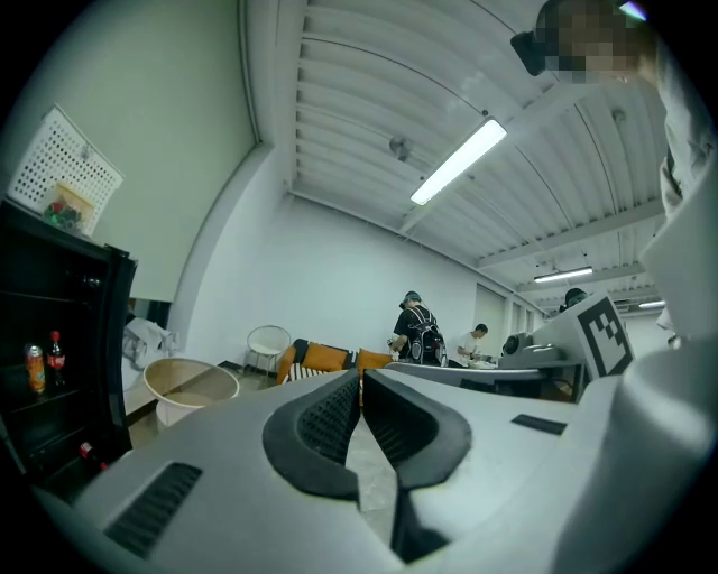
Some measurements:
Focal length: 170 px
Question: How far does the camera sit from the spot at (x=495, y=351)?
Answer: 337.1 centimetres

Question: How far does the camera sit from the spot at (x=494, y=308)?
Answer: 350.8 centimetres

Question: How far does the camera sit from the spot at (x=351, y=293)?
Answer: 253.6 centimetres

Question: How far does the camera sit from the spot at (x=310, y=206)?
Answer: 254.9 centimetres

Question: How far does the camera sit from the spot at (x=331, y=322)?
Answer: 239.3 centimetres

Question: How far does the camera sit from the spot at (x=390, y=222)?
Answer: 273.9 centimetres

